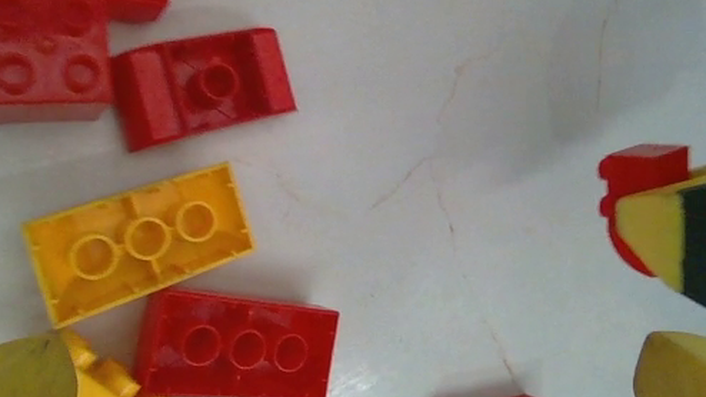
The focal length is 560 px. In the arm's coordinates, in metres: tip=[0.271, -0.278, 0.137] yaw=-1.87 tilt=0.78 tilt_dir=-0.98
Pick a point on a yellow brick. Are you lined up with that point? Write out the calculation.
Yellow brick: at (109, 252)
Spot straight below the gripper: (188, 303)
Offset right in the picture ≈ -0.024 m
Offset up in the picture ≈ 0.017 m
Picture right, in the arm's axes = (cos(yaw), sin(yaw)) = (cos(-1.87), sin(-1.87)) = (-0.295, -0.956)
Picture up, in the arm's axes = (-sin(yaw), cos(yaw)) = (0.956, -0.295)
Move = offset right × picture right + offset up × picture up = -0.024 × (-0.295, -0.956) + 0.017 × (0.956, -0.295) = (0.023, 0.018) m
New position = tip + move = (0.271, -0.278) + (0.023, 0.018) = (0.294, -0.260) m
Distance to move = √(0.023² + 0.018²) = 0.029 m
Lined up (within 0.02 m)? 0.029 ≥ 0.02, so no
